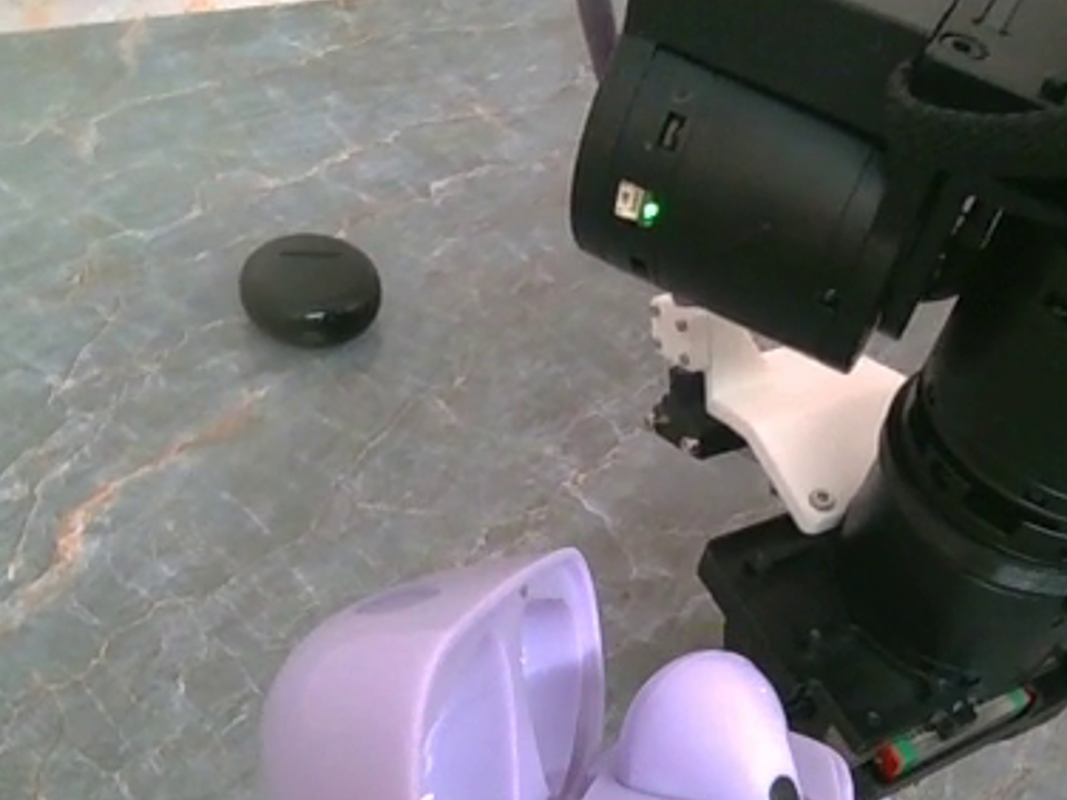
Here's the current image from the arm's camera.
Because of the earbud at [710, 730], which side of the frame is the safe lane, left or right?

Left

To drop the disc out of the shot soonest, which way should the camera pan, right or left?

Right

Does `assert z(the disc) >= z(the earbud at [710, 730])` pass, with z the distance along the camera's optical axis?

Yes

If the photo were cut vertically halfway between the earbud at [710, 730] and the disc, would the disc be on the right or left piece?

Left

